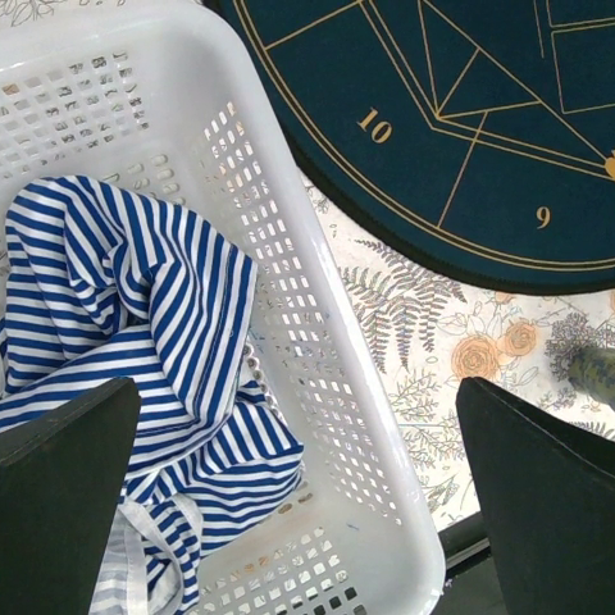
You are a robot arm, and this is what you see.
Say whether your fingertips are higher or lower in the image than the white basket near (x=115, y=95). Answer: lower
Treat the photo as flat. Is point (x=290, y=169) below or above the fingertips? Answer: above
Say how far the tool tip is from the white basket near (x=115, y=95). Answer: 21.5 cm
